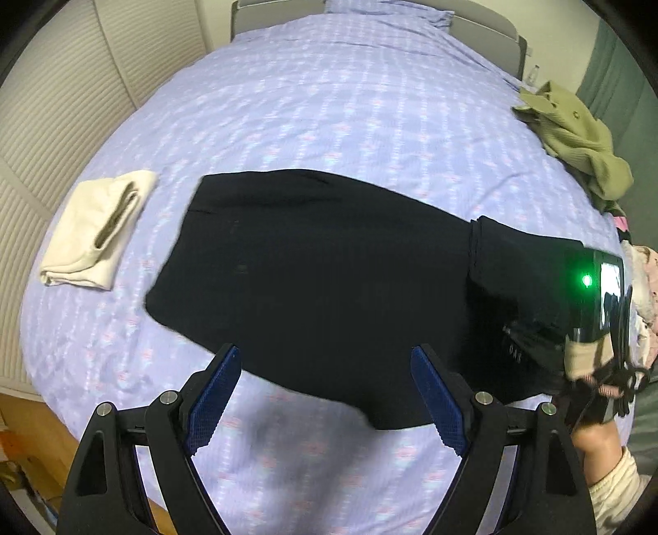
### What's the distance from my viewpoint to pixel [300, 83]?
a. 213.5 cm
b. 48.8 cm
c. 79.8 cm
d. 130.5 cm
b

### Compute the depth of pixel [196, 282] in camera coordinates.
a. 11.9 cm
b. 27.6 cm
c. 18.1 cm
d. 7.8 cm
b

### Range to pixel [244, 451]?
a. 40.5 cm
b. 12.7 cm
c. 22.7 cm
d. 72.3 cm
c

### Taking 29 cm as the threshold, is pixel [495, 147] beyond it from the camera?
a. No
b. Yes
b

